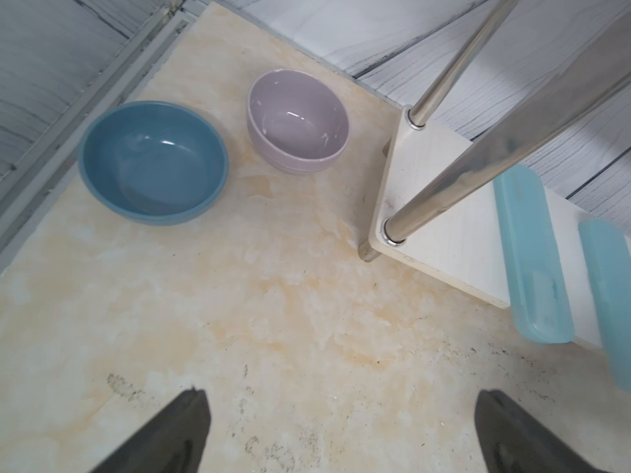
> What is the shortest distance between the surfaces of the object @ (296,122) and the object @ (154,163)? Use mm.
25
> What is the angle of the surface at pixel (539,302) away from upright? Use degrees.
83
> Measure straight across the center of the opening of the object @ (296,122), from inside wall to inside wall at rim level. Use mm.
105
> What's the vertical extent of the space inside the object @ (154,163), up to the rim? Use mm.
35
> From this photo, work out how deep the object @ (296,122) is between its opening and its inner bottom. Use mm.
50
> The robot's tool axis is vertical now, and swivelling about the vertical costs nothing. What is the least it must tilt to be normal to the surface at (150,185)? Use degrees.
3
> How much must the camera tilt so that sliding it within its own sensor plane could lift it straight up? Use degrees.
63
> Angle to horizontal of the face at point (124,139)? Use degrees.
49
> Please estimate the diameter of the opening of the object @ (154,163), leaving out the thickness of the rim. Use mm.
109
